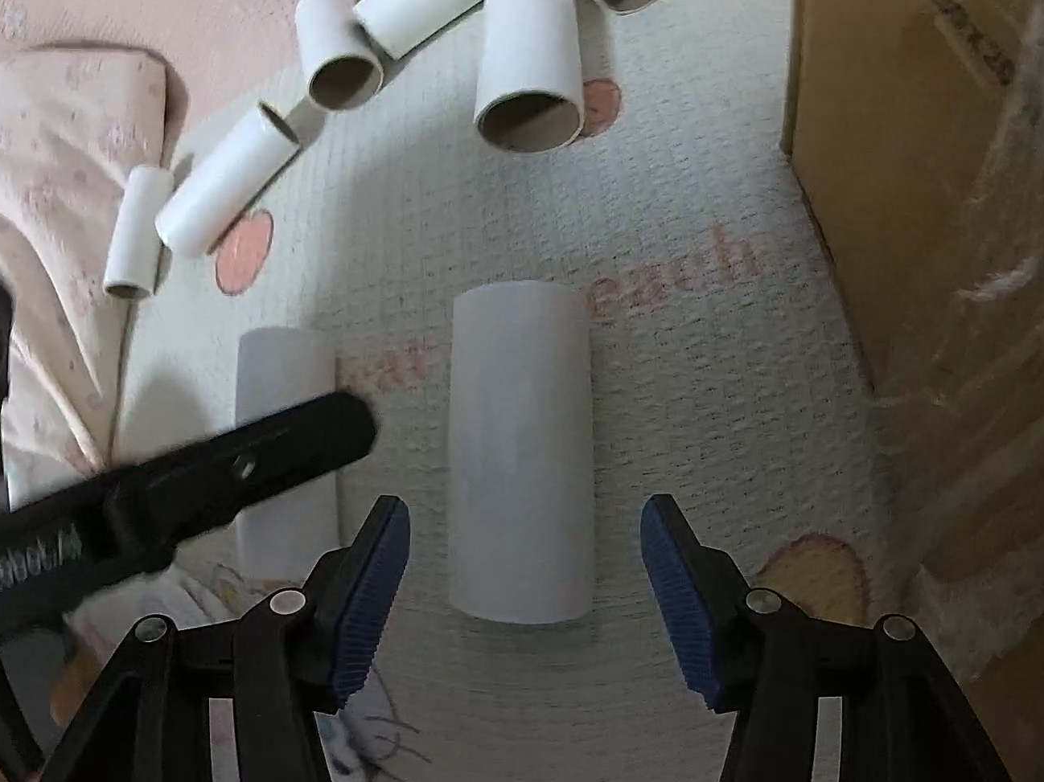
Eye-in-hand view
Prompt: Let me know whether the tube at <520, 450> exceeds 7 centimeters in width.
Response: no

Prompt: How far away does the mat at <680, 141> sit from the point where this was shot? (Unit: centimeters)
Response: 16.9 centimeters

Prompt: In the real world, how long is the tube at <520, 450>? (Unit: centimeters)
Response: 9.7 centimeters

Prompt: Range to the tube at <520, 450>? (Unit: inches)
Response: 5.3 inches

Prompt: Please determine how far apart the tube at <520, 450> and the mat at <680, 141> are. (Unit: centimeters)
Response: 13.2 centimeters

